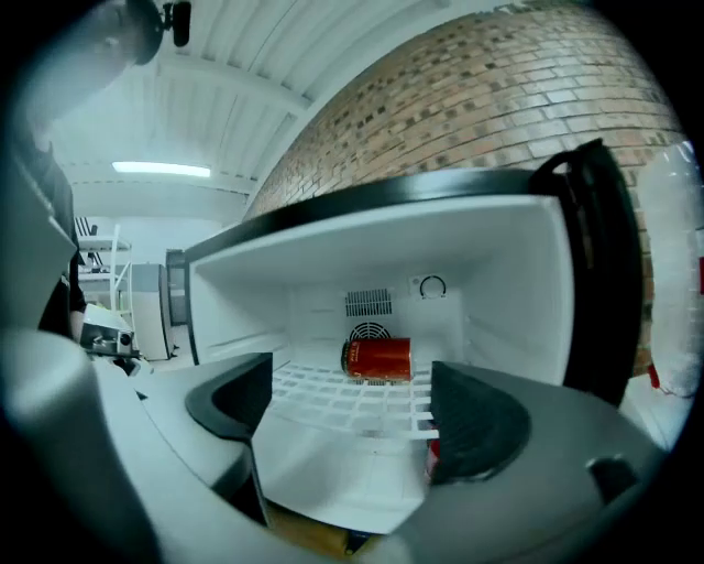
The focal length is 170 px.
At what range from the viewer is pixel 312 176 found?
1000mm

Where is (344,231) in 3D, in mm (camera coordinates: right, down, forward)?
(-5, -37, 129)

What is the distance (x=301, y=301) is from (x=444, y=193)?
13.48 inches

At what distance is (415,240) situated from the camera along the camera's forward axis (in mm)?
154

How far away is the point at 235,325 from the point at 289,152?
1.666 metres

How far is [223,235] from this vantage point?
6.22 inches

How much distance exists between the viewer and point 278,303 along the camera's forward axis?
1.113 feet

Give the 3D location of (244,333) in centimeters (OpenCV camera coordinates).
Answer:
(-18.2, 9.4, 24.9)

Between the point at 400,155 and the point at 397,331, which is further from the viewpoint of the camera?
the point at 400,155

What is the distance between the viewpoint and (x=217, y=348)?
0.647 feet

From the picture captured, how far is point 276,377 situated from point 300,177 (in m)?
1.289

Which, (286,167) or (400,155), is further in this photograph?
(286,167)

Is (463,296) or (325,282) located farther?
(325,282)

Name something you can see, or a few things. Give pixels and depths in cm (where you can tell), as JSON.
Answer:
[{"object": "red can", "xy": [376, 357], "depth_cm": 23.3}, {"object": "white wire shelf", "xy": [329, 402]}]

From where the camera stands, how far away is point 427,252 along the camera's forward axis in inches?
7.77

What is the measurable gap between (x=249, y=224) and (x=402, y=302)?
0.904 feet

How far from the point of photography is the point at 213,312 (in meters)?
0.200

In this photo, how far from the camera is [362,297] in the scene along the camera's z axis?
32.9 cm
